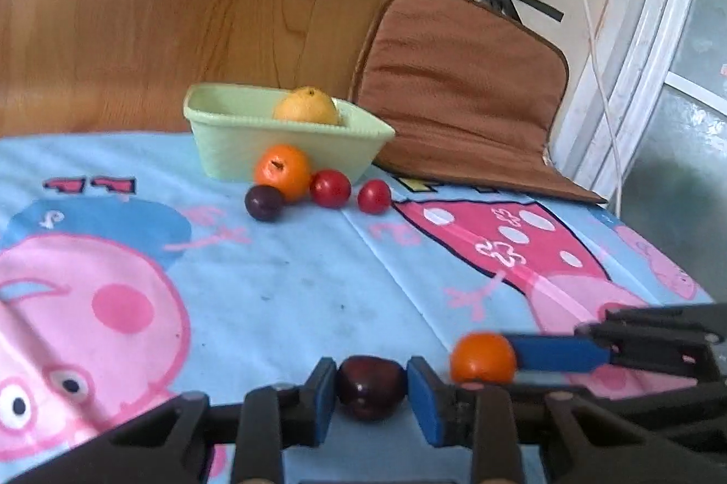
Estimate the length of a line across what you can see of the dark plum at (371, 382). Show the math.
True size ≈ 2.5 cm
Endpoints: (371, 356), (371, 420)
Apparent size = 420 − 356 = 64 px
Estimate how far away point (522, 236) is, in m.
0.344
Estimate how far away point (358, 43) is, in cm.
43.9
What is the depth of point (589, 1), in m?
0.516
